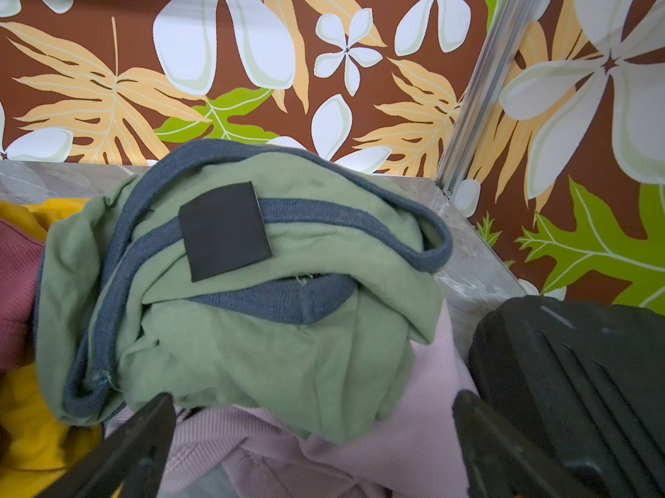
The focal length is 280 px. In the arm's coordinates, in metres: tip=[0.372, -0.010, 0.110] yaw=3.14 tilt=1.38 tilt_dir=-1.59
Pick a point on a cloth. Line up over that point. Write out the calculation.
Cloth: pixel (236, 338)
Spot straight below the gripper: (297, 485)
Error right in the image ~ -0.031 m
Error up in the image ~ 0.030 m
Image right, in the arm's axes = (cos(yaw), sin(yaw)) = (cos(3.14), sin(3.14)) = (-1.000, 0.002)
Image up, in the arm's axes = (-sin(yaw), cos(yaw)) = (-0.002, -1.000)
Move = error right * image right + error up * image up = -0.031 * (-1.000, 0.002) + 0.030 * (-0.002, -1.000) = (0.031, -0.030) m
Target = tip + move = (0.372, -0.010) + (0.031, -0.030) = (0.403, -0.040) m
Length of the move = sqrt(0.031**2 + (-0.030)**2) = 0.043 m
Already lined up (within 0.02 m)? 0.043 >= 0.02, so no
